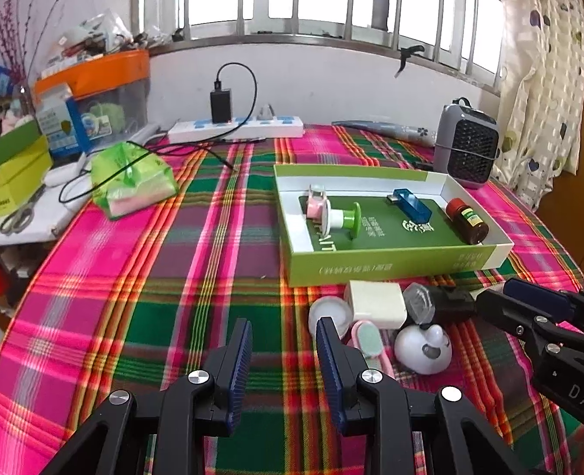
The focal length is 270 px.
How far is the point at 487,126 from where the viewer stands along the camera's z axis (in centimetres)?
30.8

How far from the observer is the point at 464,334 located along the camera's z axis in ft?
0.56

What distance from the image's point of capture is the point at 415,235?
26.0cm

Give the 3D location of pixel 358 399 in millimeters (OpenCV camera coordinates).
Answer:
(21, 49, 70)

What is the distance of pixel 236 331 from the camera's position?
0.336 feet

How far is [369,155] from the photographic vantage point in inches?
17.15

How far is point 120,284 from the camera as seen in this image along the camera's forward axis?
189 mm

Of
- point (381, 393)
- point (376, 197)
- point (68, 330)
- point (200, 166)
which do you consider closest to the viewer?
point (381, 393)

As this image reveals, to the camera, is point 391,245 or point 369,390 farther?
point 391,245

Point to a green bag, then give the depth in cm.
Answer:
(131,178), 24.8 cm

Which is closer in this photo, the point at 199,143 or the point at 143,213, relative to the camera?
the point at 143,213

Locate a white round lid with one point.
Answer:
[327, 313]

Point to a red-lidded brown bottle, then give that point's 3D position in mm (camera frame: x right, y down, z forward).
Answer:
(466, 222), at (192, -20, 250)

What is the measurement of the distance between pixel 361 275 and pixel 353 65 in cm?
63.5

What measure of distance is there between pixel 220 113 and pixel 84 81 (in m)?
0.33

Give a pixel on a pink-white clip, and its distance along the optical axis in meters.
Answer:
(316, 204), 0.256 meters

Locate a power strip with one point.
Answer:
[264, 130]

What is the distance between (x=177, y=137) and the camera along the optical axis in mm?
441

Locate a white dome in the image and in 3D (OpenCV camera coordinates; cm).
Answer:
(423, 346), at (8.3, 6.6, 14.2)

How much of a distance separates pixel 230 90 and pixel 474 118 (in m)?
0.41

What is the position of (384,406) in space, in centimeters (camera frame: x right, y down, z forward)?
(2.6, 4.6, 6.0)

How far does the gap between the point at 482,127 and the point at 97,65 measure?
2.323 ft

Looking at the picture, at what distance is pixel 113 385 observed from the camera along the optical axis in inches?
4.87
